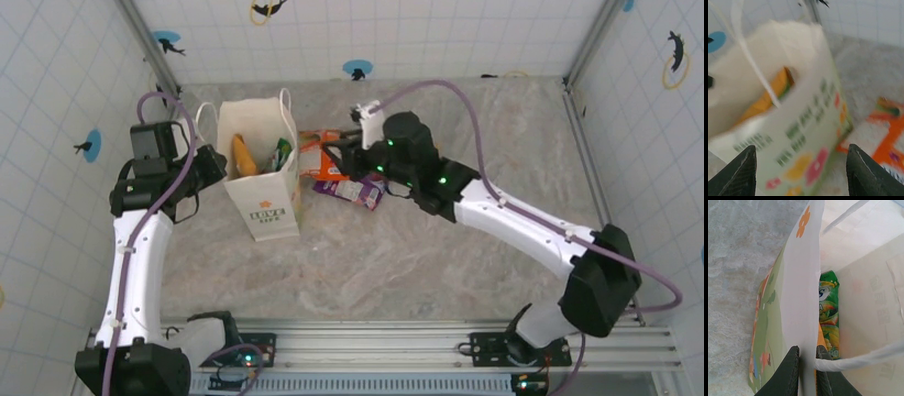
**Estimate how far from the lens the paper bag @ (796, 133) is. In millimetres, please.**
217 mm.

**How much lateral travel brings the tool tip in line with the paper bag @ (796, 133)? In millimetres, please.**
Left by 5 mm.

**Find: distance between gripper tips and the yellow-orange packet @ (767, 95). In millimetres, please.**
243 mm.

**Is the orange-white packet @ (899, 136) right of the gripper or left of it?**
Right.

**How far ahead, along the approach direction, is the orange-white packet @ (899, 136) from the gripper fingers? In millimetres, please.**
189 mm.

